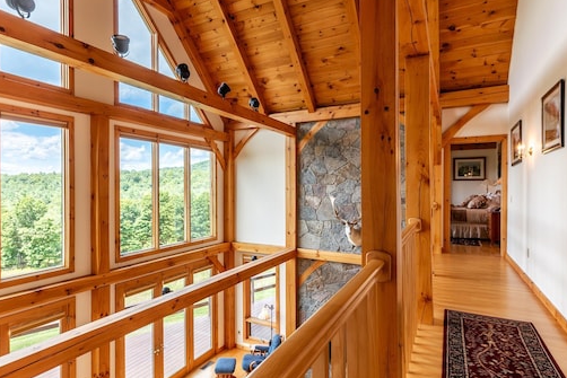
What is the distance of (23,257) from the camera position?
3.78 metres

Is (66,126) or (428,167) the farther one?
(66,126)

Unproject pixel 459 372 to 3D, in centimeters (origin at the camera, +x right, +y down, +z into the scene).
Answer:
(118, 124, 231)

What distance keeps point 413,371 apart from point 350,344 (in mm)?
1558

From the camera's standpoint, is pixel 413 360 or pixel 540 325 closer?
pixel 413 360

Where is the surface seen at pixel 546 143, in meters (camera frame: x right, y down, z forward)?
(2.77, -0.48, 3.70)

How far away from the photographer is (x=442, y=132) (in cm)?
639

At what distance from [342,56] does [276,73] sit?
120 centimetres

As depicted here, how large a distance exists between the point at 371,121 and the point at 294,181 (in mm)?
5080

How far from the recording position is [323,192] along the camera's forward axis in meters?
6.36

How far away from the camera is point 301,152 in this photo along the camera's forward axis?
656cm

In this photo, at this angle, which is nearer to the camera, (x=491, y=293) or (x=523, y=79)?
(x=491, y=293)

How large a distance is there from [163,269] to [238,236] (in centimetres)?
196

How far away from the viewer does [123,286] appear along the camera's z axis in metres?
4.90

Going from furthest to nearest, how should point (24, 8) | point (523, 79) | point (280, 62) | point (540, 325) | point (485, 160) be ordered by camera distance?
point (485, 160) → point (280, 62) → point (523, 79) → point (540, 325) → point (24, 8)

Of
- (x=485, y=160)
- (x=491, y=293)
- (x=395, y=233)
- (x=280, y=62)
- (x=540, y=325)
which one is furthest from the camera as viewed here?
(x=485, y=160)

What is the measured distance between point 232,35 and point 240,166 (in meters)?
2.73

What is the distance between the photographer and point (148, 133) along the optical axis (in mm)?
5407

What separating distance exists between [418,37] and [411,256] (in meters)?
1.74

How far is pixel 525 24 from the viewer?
4.47 m

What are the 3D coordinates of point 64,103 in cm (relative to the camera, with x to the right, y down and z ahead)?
(-273, -107, 400)

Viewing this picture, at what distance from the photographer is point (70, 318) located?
13.6ft

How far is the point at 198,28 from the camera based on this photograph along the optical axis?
5.61 metres
